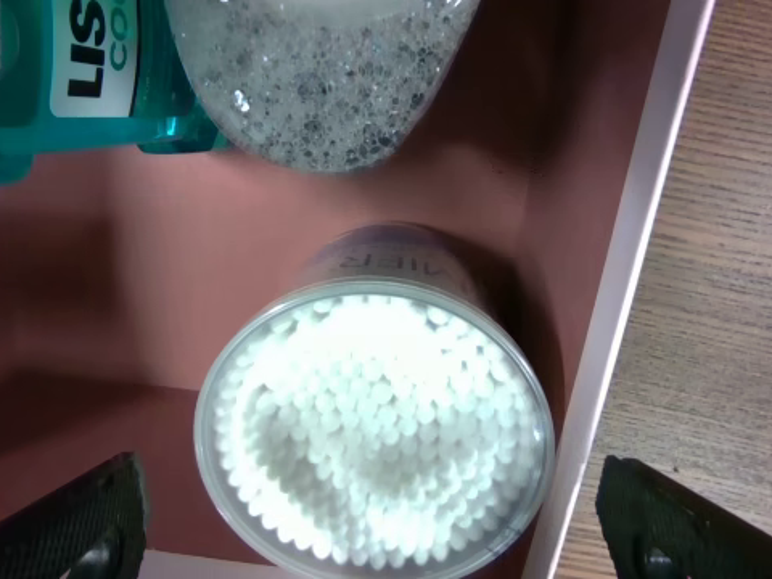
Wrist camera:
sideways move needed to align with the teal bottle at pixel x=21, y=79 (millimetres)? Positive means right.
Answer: -50
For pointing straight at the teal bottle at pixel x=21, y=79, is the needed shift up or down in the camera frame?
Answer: up
